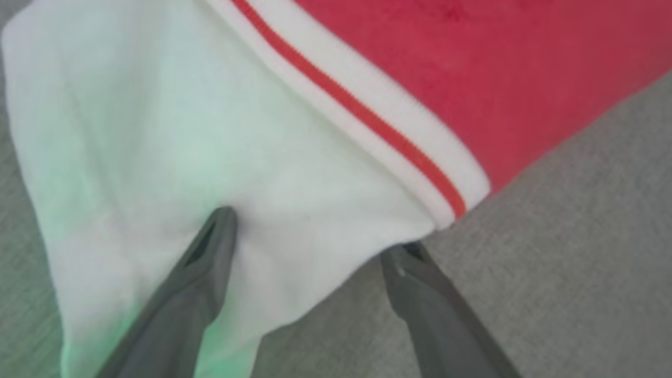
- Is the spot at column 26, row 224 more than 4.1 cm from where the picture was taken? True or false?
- True.
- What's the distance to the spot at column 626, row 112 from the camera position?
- 11.7 cm.
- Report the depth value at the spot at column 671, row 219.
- 12.1 cm.
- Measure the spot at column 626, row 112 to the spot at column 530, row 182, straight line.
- 4.3 cm.
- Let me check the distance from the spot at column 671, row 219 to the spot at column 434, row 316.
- 10.8 cm.
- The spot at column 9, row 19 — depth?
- 9.6 cm.
